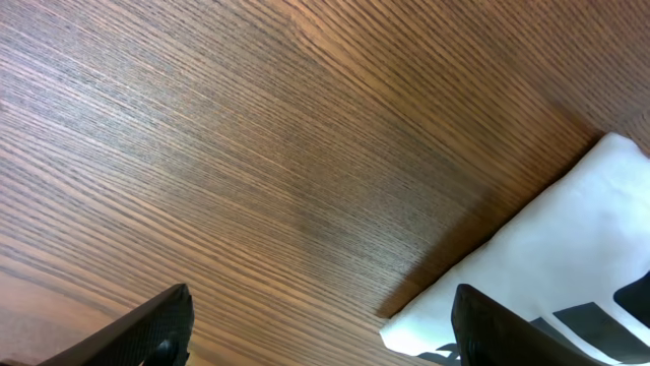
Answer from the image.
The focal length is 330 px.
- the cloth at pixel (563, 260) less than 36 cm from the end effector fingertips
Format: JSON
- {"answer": true}
